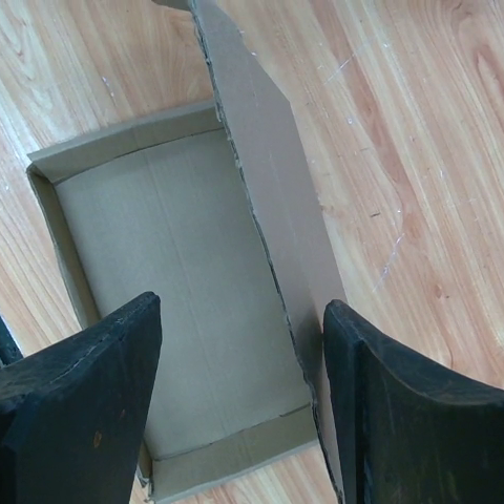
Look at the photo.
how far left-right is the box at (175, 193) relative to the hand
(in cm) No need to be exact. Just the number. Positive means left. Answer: 5
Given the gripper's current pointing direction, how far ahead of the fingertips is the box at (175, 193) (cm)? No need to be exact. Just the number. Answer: 12
